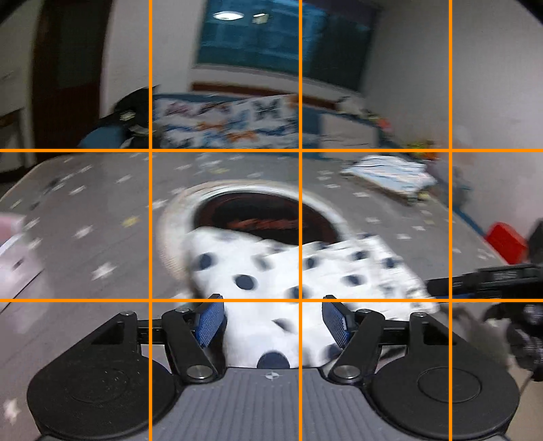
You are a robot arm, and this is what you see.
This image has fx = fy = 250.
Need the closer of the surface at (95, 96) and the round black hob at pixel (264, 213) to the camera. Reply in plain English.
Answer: Between the surface at (95, 96) and the round black hob at pixel (264, 213), the one closer to the camera is the round black hob at pixel (264, 213).
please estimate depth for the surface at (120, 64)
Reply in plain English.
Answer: The picture puts the surface at (120, 64) at a depth of 1.40 meters.
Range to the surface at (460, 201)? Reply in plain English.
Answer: Judging by eye, the surface at (460, 201) is 1.61 meters from the camera.
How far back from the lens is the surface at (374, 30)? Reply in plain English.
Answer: Measured from the camera, the surface at (374, 30) is 2.22 meters away.
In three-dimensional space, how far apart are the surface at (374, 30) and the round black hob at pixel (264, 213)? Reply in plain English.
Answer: A straight line from the surface at (374, 30) to the round black hob at pixel (264, 213) would be 3.40 meters long.
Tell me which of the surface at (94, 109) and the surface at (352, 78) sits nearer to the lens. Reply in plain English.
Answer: Of the surface at (352, 78) and the surface at (94, 109), the one nearer the lens is the surface at (94, 109).
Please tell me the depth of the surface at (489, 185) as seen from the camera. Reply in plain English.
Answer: The range from the camera to the surface at (489, 185) is 1.38 meters.
